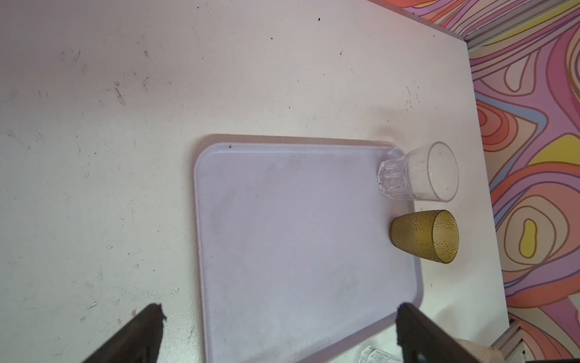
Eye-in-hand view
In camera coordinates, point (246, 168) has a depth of 29.1 cm.
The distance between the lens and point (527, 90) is 63.4 cm.
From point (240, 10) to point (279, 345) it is 39.8 cm.
